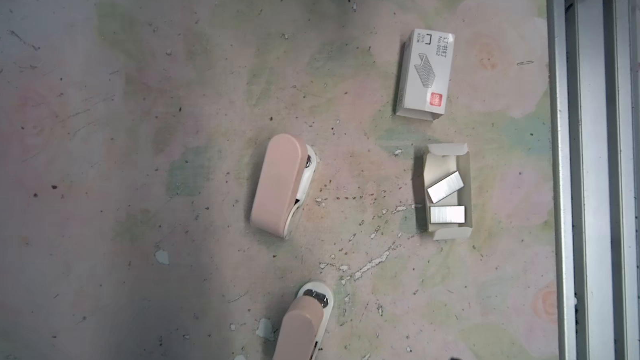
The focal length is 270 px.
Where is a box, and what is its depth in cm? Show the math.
Location: (428, 54)
Endpoints: (401, 71), (449, 77)
Span in pixels = √((449 − 401)² + (77 − 71)²) = 48 px
Physical span ≈ 3.5 cm
Depth = focal length × physical span ÷ span in pixels = 270 × 3.5 ÷ 48 = 19.7 cm
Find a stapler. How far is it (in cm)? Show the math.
Location: (290, 160)
Endpoints: (269, 231), (297, 137)
Span in pixels = √((297 − 269)² + (231 − 137)²) = 98 px
Physical span ≈ 6.0 cm
Depth = focal length × physical span ÷ span in pixels = 270 × 6.0 ÷ 98 = 16.5 cm
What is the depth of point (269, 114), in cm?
20.9
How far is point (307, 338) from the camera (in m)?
0.163
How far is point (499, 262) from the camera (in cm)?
21.1
